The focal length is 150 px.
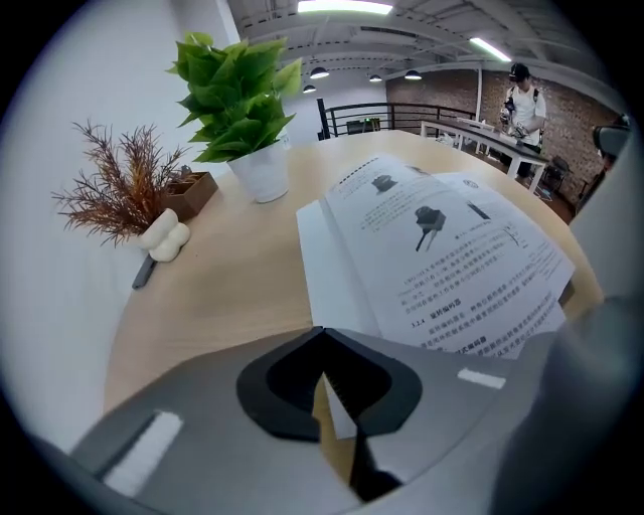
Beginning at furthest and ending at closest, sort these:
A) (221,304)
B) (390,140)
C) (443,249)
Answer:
1. (390,140)
2. (221,304)
3. (443,249)

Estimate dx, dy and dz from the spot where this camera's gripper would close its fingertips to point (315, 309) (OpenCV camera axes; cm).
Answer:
(-1.2, -0.7, 1.3)

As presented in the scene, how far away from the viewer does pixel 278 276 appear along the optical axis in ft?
0.507

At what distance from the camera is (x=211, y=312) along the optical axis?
0.141m

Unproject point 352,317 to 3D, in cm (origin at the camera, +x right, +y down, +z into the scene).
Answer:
(2.5, 5.0, 11.2)

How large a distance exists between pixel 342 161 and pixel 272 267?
32.6 centimetres

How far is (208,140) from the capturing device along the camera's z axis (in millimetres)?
189

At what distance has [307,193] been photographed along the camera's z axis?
0.261 metres

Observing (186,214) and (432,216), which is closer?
(432,216)

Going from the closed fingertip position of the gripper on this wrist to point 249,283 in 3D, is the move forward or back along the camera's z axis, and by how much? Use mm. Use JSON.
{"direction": "forward", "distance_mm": 47}

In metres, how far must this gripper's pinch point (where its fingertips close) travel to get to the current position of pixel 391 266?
0.065

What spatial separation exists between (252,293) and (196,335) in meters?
0.082

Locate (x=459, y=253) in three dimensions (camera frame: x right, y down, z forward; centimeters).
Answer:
(8.9, 0.0, 7.7)

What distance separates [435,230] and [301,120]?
18.165 ft

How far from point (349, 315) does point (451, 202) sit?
0.122m

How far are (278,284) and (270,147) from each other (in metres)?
0.212

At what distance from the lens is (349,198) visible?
17.7 centimetres

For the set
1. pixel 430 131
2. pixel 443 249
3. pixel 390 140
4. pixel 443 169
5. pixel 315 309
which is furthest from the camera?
pixel 430 131

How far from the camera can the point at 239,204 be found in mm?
305

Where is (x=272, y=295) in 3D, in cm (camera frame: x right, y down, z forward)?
(-4.7, 4.0, 14.1)

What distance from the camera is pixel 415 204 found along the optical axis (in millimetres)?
113

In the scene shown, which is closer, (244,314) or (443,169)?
(244,314)

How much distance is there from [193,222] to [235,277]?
296 millimetres

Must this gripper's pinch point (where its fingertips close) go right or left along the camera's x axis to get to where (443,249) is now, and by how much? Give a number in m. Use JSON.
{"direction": "right", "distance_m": 0.074}

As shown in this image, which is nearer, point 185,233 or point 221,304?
point 221,304

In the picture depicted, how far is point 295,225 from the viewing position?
205 mm

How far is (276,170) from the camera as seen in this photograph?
239 millimetres
